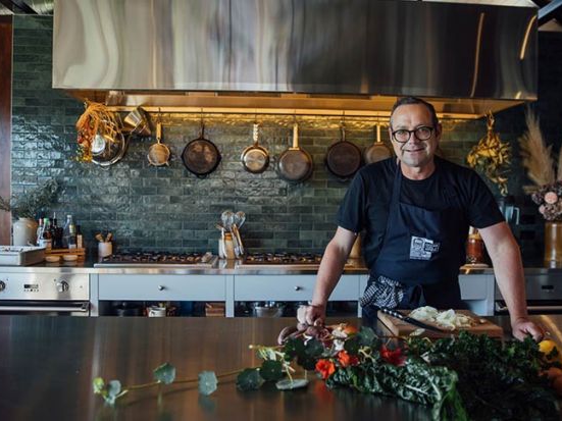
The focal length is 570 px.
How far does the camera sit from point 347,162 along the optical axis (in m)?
4.63

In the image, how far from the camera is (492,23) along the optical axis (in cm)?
385

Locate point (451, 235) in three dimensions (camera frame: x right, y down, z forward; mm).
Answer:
(771, 115, 2548)

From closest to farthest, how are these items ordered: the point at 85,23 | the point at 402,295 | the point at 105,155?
the point at 402,295 → the point at 85,23 → the point at 105,155

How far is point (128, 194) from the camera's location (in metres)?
4.62

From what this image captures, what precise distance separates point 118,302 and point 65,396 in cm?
281

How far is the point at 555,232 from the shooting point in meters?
4.30

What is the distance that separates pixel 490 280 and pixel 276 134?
6.57 ft

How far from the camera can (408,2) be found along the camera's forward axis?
376 centimetres

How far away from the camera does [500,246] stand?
2.37m

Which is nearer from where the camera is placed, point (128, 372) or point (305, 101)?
point (128, 372)

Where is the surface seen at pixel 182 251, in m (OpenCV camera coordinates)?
(-0.81, 0.33, 4.65)

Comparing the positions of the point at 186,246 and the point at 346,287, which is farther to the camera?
the point at 186,246

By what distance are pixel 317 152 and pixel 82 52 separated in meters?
1.94

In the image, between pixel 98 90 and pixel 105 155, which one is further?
pixel 105 155

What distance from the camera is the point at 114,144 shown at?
4511 mm

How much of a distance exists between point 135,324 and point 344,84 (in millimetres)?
2260

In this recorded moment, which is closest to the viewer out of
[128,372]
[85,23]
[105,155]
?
[128,372]

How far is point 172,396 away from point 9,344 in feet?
2.60

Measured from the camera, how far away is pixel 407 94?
12.5 ft

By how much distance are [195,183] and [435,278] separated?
101 inches

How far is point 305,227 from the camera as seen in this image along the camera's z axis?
15.4ft

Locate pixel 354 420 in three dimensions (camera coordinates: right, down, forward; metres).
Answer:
(0.16, 0.47, 1.26)
